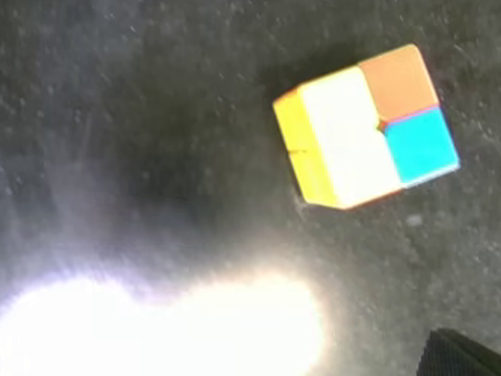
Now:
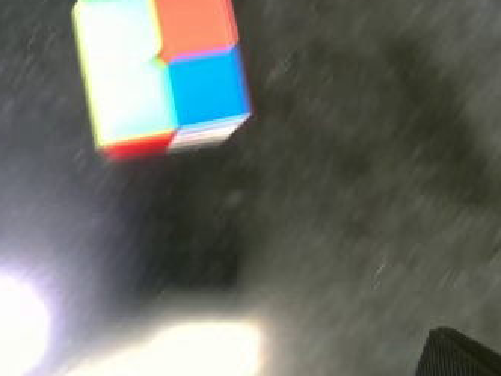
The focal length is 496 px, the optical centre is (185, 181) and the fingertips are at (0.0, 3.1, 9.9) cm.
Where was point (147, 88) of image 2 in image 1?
[374, 155]
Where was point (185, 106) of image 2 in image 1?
[405, 165]
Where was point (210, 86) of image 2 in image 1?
[424, 143]
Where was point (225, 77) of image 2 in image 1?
[436, 133]
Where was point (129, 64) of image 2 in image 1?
[354, 136]
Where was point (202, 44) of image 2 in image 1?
[413, 108]
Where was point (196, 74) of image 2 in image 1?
[411, 134]
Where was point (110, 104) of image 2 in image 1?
[344, 175]
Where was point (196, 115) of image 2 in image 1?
[416, 170]
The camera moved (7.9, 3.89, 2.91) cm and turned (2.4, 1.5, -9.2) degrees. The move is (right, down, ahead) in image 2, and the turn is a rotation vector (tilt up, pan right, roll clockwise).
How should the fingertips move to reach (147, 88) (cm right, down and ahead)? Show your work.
Match in image 1: (374, 155)
Lens distortion: small
With the camera's turn undone = (374, 155) rotated by (-2.4, -1.5, 9.2) degrees = (359, 205)
Disparity in x = 359 − 147 = 212 px
Pixels from centre = 359 − 185 = 174 px
Depth = (focal length × move right − pixels from centre × move ahead) ÷ disparity = (496 × 7.9 − 174 × 2.91) ÷ 212 = (3918.4 − 506.34) ÷ 212 = 3412.06 ÷ 212 = 16.1 cm
Right of the camera = (x − centre x) × depth ÷ focal length = (147 − 185) × 16.1 ÷ 496 = -1.2 cm
Down from the camera = (y − centre y) × depth ÷ focal length = (88 − 181) × 16.1 ÷ 496 = -3.0 cm
From the fingertips = (right, down, depth) − fingertips = (-1.2, -3.0, 16.1) − (0.0, 3.1, 9.9) = (-1.2, -6.1, 6.2) cm
Between the fingers? no
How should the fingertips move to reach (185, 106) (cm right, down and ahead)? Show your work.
Match in image 1: (405, 165)
Lens distortion: small
With the camera's turn undone = (405, 165) rotated by (-2.4, -1.5, 9.2) degrees = (388, 220)
Disparity in x = 388 − 185 = 203 px
Pixels from centre = 388 − 185 = 203 px
Depth = (focal length × move right − pixels from centre × move ahead) ÷ disparity = (496 × 7.9 − 203 × 2.91) ÷ 203 = (3918.4 − 590.73) ÷ 203 = 3327.67 ÷ 203 = 16.4 cm
Right of the camera = (x − centre x) × depth ÷ focal length = (185 − 185) × 16.4 ÷ 496 = 0.0 cm
Down from the camera = (y − centre y) × depth ÷ focal length = (106 − 181) × 16.4 ÷ 496 = -2.5 cm
From the fingertips = (right, down, depth) − fingertips = (0.0, -2.5, 16.4) − (0.0, 3.1, 9.9) = (0.0, -5.6, 6.5) cm
Between the fingers? no
